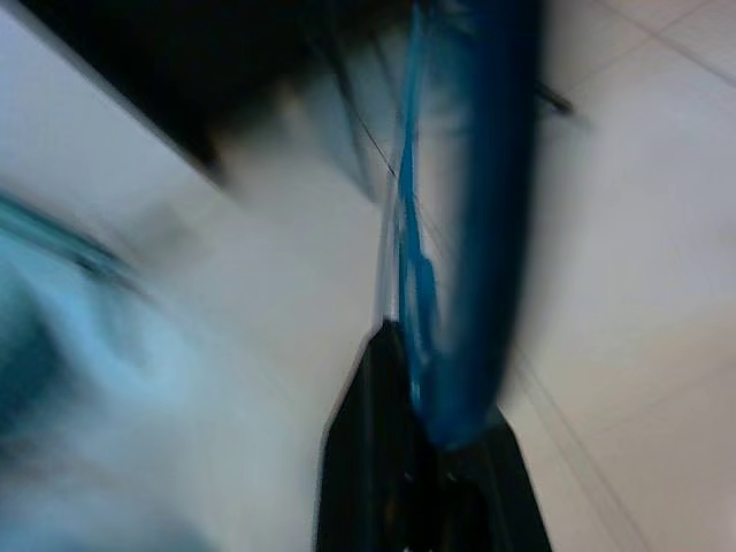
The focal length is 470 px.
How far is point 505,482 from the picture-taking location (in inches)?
2.66

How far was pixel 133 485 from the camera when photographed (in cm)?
87.0

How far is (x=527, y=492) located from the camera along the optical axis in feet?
0.23

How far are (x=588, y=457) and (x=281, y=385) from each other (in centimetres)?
50.5

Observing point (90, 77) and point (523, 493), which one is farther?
point (90, 77)

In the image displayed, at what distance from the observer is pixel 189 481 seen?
0.83 meters

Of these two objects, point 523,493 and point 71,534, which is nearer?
point 523,493

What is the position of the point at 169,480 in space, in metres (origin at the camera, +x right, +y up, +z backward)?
(-0.363, -0.384, -0.846)

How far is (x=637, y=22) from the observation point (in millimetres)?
883

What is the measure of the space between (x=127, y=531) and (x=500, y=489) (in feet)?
3.24

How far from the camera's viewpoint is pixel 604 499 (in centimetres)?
61.3

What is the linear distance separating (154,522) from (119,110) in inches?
30.07

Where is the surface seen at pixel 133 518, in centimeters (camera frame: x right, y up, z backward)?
(-42.4, -44.8, -83.7)

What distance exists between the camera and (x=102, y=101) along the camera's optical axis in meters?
0.87

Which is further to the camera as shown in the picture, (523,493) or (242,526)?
(242,526)

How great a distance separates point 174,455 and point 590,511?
2.319ft

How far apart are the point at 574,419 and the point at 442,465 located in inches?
27.38

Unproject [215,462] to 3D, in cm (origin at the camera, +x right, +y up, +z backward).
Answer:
(-27.2, -34.3, -82.6)

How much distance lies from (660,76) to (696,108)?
3.54 inches

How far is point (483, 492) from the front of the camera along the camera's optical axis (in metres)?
0.07

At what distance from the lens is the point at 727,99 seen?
78.2cm
